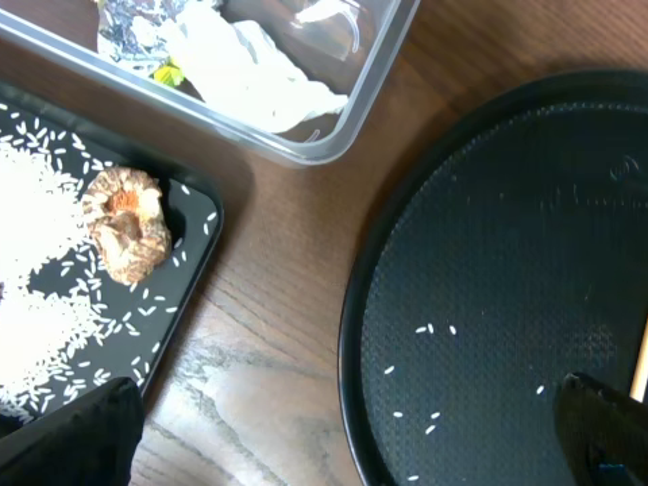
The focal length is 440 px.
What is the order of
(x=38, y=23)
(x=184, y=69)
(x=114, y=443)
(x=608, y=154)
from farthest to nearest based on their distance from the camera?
1. (x=608, y=154)
2. (x=38, y=23)
3. (x=184, y=69)
4. (x=114, y=443)

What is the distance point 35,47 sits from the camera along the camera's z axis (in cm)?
26.4

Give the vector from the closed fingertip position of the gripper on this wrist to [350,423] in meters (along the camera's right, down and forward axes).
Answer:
(0.011, 0.076, 0.171)

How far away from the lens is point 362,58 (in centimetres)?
27.3

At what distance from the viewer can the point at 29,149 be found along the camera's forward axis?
26.3 centimetres

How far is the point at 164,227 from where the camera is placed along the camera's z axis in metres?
0.256

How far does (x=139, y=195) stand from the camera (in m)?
0.253

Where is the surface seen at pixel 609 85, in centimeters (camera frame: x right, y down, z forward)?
(18.9, -10.4, 27.7)

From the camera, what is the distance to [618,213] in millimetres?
284

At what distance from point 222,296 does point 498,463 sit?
0.209 meters

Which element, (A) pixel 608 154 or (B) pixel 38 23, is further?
(A) pixel 608 154

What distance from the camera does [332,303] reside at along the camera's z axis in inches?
10.85

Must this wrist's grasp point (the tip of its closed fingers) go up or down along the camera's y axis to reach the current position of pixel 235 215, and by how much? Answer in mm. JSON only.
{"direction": "up", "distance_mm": 51}

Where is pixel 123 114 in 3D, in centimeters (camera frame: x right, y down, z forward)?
(-11.9, -7.7, 26.7)

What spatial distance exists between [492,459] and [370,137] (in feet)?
0.734

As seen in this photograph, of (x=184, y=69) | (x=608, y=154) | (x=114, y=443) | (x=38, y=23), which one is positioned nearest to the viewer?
(x=114, y=443)

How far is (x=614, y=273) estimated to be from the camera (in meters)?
0.283

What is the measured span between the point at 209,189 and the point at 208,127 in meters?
0.039

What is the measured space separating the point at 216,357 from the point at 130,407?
0.598 ft

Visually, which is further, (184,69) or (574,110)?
(574,110)

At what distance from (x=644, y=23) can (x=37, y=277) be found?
428mm

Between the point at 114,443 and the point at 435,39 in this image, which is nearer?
the point at 114,443

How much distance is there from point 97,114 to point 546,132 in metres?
0.280

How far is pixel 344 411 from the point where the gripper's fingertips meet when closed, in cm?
18.4

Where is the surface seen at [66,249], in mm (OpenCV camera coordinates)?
(-149, 4, 263)

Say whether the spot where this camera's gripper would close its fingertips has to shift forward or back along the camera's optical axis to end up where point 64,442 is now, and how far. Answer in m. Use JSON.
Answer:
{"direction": "back", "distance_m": 0.023}

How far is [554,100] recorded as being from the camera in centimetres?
27.7
